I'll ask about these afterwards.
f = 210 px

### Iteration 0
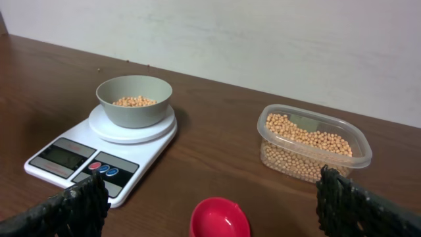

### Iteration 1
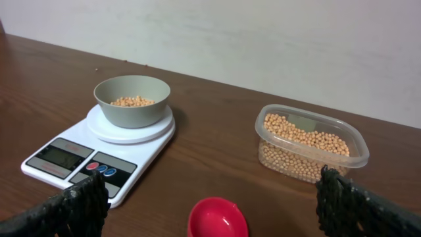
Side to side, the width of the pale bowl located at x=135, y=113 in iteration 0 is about 3.8 in.
